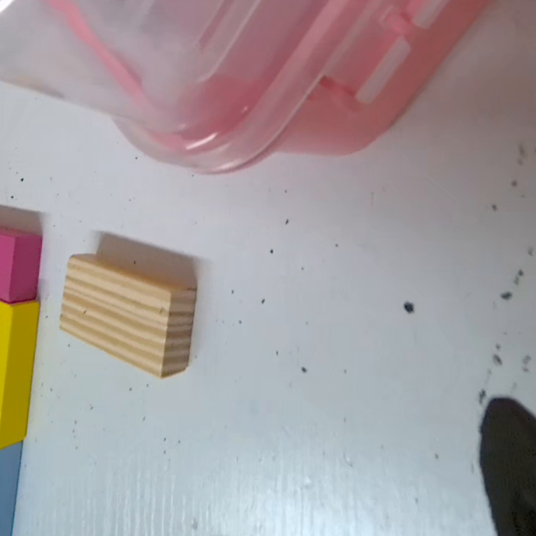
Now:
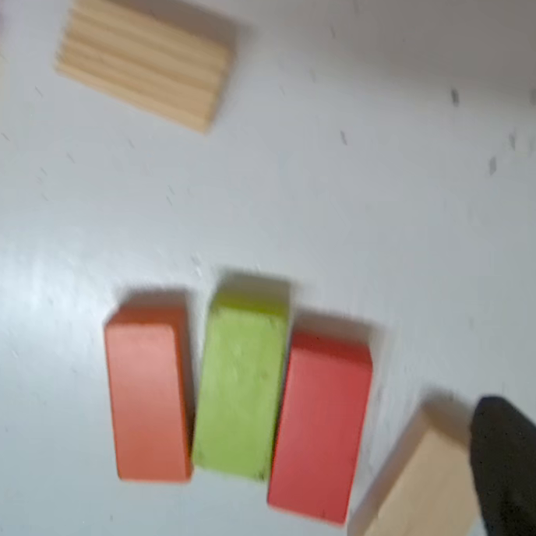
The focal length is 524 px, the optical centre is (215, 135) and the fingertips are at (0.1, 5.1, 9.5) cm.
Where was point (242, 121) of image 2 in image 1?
[210, 360]
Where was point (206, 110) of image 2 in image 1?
[161, 355]
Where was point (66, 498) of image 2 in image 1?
out of view
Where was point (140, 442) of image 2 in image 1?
out of view
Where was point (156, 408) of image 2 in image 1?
out of view
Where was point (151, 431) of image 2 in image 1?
out of view
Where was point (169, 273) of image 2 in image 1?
out of view
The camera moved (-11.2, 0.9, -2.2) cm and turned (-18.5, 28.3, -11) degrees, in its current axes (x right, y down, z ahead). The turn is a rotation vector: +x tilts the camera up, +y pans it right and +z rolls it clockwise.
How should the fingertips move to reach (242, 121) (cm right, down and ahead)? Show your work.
Match in image 1: (210, 360)
Lens distortion: small
With the camera's turn undone = (210, 360) rotated by (18.5, -28.3, 11) degrees = (-93, 163)
Parallax in x = -93 - 242 = -335 px
Pixels from centre = -93 - 215 = -308 px
Depth = (focal length × move right - pixels from centre × move ahead) / parallax = (524 × (-11.2) - (-308) × (-2.2)) / (-335) = (-5868.8 - 677.6) / (-335) = -6546.4 / (-335) = 19.5 cm
Right of the camera = (x - centre x) × depth / focal length = (242 - 215) × 19.5 / 524 = 1.0 cm
Down from the camera = (y - centre y) × depth / focal length = (121 - 135) × 19.5 / 524 = -0.5 cm
Offset = (right, down, depth) - fingertips = (1.0, -0.5, 19.5) - (0.1, 5.1, 9.5) = (0.9, -5.6, 10.0) cm
If I closed now, would that point be between the fingertips? no
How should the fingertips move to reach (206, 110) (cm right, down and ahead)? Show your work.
Match in image 1: (161, 355)
Lens distortion: small
With the camera's turn undone = (161, 355) rotated by (18.5, -28.3, 11) degrees = (-156, 154)
Parallax in x = -156 - 206 = -362 px
Pixels from centre = -156 - 215 = -371 px
Depth = (focal length × move right - pixels from centre × move ahead) / parallax = (524 × (-11.2) - (-371) × (-2.2)) / (-362) = (-5868.8 - 816.2) / (-362) = -6685 / (-362) = 18.5 cm
Right of the camera = (x - centre x) × depth / focal length = (206 - 215) × 18.5 / 524 = -0.3 cm
Down from the camera = (y - centre y) × depth / focal length = (110 - 135) × 18.5 / 524 = -0.9 cm
Offset = (right, down, depth) - fingertips = (-0.3, -0.9, 18.5) - (0.1, 5.1, 9.5) = (-0.4, -6.0, 9.0) cm
If I closed now, would that point be between the fingertips? no
